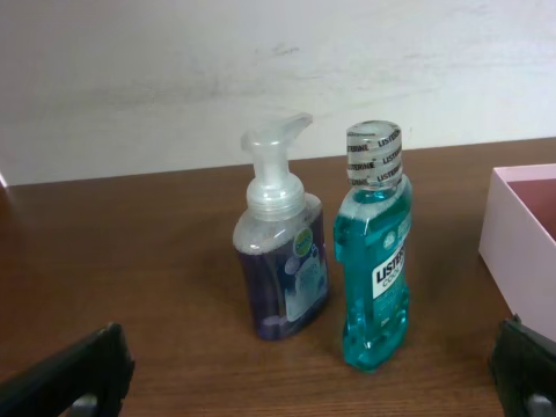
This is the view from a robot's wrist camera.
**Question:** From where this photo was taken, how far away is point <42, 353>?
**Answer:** 13.3 in

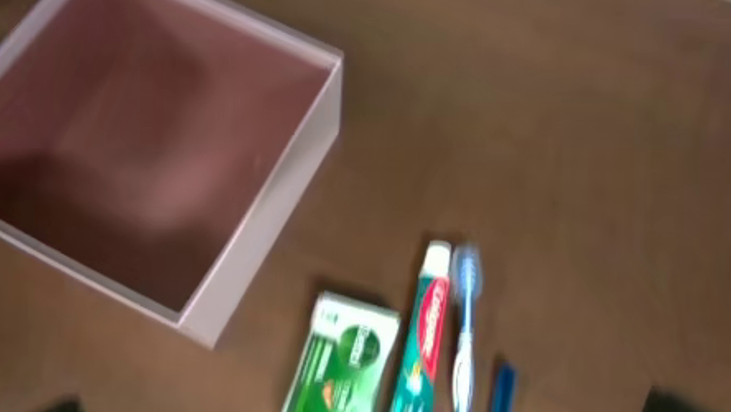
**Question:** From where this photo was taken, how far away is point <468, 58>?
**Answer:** 18.3 in

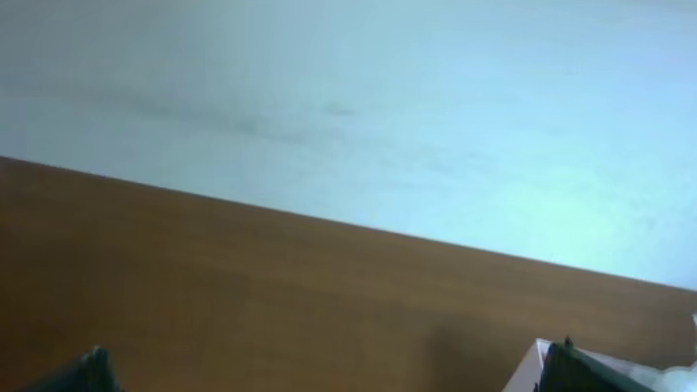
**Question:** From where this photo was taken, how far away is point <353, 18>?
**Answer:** 20.5 in

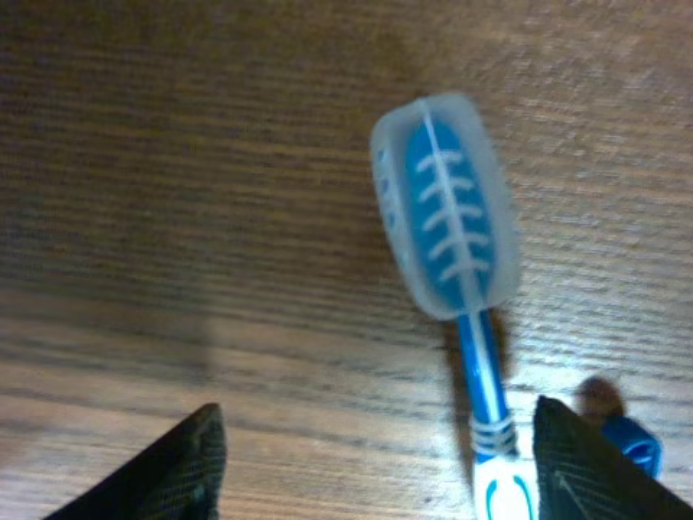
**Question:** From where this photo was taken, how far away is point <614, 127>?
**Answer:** 3.6 in

